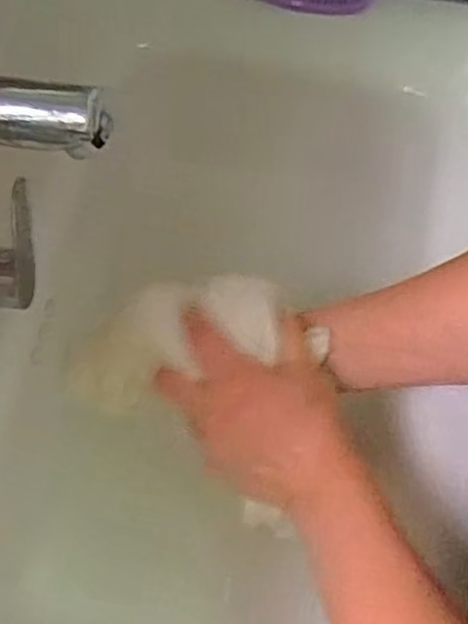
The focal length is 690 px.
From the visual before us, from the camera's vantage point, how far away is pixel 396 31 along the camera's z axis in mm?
602

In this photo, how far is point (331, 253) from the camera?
63.0 centimetres

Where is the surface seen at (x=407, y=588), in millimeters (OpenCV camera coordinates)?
(85, 136, 345)

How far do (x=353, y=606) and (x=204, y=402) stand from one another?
0.459ft

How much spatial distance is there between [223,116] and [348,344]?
0.266 metres

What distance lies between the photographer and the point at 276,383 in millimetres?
421

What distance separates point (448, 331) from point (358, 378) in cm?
7.2

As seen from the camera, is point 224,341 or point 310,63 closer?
point 224,341

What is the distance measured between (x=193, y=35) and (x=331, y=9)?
125mm

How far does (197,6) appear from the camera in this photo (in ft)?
1.990

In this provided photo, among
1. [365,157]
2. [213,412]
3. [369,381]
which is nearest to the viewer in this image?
[213,412]

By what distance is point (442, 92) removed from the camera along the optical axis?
0.589 m

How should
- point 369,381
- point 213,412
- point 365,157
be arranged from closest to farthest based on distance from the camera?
1. point 213,412
2. point 369,381
3. point 365,157

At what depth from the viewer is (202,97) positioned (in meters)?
0.610

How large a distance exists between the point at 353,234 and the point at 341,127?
95mm

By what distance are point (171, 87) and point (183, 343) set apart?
10.81 inches

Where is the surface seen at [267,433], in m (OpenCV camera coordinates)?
(0.020, 0.071, 0.411)

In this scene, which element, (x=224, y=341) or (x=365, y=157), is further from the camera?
(x=365, y=157)

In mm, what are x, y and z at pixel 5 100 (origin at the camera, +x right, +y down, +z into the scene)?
(-89, -83, 270)

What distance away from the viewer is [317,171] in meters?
0.617

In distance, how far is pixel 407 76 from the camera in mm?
595

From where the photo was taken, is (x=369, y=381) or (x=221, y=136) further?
(x=221, y=136)

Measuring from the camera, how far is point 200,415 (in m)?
0.418
